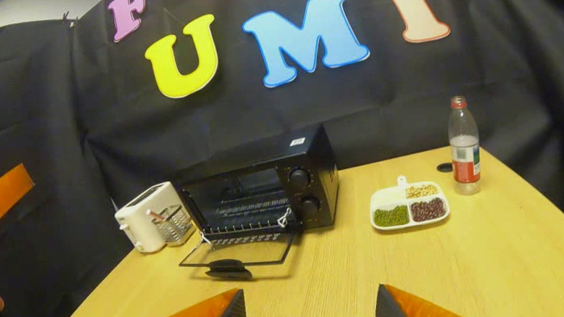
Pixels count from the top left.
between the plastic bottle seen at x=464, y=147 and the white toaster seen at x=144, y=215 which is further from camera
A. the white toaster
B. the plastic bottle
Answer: A
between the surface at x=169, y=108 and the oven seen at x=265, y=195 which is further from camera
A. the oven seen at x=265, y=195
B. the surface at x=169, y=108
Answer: B
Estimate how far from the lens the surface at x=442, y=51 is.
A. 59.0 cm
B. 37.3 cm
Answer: A
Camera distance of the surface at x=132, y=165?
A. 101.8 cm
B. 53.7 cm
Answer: A
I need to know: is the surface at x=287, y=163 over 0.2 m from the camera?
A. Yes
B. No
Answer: A
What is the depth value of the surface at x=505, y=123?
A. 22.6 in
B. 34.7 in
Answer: A
